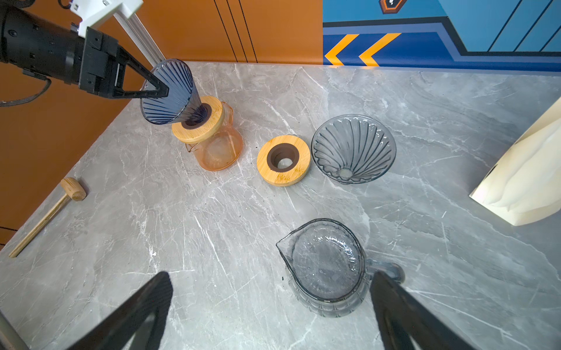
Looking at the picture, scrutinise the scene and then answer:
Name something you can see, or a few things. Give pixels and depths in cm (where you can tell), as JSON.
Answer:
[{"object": "coffee filter", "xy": [173, 91], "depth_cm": 32.2}, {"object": "spare wooden ring", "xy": [283, 159]}, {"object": "grey glass pitcher", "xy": [328, 266]}, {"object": "orange glass vessel", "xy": [218, 148]}, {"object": "wooden collar", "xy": [212, 118], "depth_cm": 34.2}, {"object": "wooden mallet", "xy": [60, 206], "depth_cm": 46.4}]

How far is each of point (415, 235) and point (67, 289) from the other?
1.968 ft

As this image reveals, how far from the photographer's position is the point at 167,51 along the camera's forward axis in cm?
71.2

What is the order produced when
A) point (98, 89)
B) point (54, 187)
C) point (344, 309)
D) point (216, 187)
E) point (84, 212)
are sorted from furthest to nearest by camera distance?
1. point (54, 187)
2. point (84, 212)
3. point (216, 187)
4. point (98, 89)
5. point (344, 309)

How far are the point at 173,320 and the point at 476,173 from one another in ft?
1.66

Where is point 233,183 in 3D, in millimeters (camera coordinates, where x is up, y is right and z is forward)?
(-27, -81, 390)

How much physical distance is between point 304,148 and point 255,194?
120 mm

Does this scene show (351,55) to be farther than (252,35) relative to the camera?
No

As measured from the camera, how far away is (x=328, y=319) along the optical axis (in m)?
0.26

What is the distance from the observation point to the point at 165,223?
382 millimetres

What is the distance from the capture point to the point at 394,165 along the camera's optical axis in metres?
0.33

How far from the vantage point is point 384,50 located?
0.45m

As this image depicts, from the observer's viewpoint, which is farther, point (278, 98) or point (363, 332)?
point (278, 98)

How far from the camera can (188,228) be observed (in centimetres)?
36.5

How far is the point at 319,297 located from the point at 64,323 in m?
0.45

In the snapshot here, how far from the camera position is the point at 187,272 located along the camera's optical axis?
0.33 metres

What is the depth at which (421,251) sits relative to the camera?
26.8 cm

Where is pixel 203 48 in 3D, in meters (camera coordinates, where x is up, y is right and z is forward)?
(0.368, -0.229, 0.639)
